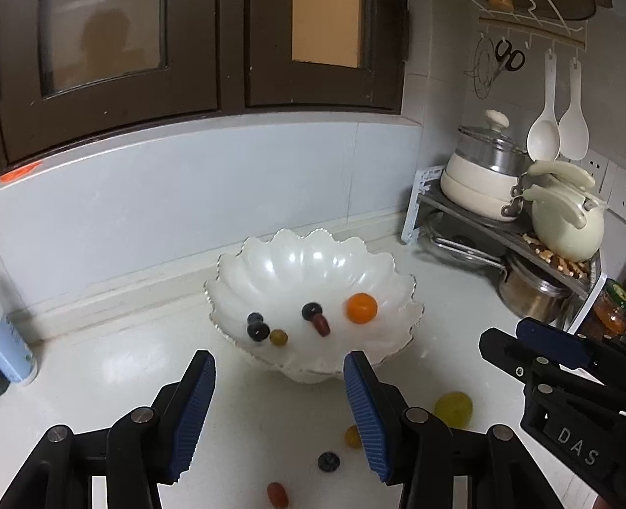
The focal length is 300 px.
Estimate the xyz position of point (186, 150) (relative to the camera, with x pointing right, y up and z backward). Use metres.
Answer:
(-0.161, 0.139, -0.358)

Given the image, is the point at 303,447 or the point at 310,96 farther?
the point at 310,96

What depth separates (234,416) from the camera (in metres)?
0.294

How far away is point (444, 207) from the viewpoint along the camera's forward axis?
51.9 cm

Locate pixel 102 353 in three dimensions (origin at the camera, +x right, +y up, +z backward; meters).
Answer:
(-0.290, -0.134, -0.332)

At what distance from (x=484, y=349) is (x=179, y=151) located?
387 millimetres

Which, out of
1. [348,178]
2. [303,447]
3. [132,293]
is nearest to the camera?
[303,447]

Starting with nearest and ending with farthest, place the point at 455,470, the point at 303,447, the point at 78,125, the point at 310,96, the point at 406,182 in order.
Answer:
the point at 455,470
the point at 303,447
the point at 78,125
the point at 310,96
the point at 406,182

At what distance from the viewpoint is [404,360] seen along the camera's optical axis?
15.01 inches

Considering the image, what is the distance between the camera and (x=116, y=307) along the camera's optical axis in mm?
385

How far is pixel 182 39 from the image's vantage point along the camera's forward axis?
326 mm

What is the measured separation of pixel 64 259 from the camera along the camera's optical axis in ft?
1.043

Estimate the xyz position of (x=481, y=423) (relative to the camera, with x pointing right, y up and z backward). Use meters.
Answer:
(0.220, -0.204, -0.297)

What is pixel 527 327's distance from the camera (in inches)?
6.22

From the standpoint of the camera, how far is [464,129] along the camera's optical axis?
1.536 ft

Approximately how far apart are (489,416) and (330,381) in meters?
0.222

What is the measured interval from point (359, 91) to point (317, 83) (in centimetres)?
10.1

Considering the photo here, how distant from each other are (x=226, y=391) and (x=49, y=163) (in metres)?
0.372

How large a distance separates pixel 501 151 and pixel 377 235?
0.318 meters

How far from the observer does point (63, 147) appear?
0.976 feet

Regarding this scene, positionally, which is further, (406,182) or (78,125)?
(406,182)

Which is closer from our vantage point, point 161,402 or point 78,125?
point 161,402

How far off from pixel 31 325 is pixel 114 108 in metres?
0.348
